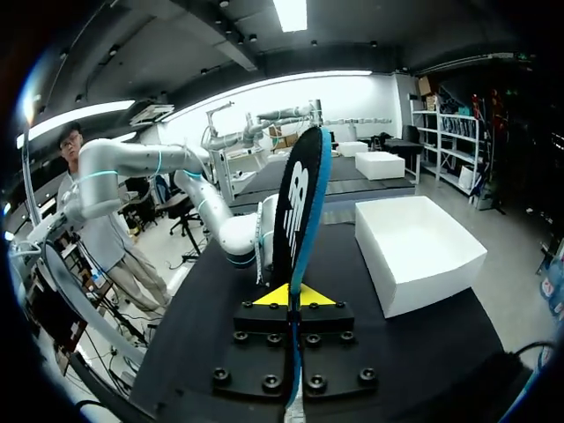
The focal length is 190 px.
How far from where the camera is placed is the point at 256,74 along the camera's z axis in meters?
3.518

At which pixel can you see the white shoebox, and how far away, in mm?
(419, 250), 537 mm

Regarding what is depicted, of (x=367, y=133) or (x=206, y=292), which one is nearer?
(x=206, y=292)

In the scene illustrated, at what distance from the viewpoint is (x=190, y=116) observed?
157.03 inches

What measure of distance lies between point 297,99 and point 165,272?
4313 millimetres

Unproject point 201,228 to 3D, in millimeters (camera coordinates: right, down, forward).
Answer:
(-1522, 191, 2728)

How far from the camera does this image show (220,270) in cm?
63.4

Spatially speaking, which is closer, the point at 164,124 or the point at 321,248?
the point at 321,248

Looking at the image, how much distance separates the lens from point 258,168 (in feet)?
13.768

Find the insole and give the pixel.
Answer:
(300, 202)

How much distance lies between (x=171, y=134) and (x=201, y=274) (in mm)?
5556

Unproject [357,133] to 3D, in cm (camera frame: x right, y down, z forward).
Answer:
(147.5, -198.4, 391.9)

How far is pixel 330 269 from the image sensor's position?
0.565 metres

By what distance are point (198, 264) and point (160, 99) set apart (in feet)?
18.378

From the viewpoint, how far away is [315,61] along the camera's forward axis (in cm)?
323.5

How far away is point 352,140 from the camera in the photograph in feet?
11.353

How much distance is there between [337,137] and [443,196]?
8.208 feet

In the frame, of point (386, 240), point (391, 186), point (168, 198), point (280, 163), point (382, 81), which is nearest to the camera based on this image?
point (386, 240)

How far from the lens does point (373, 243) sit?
45.9 cm
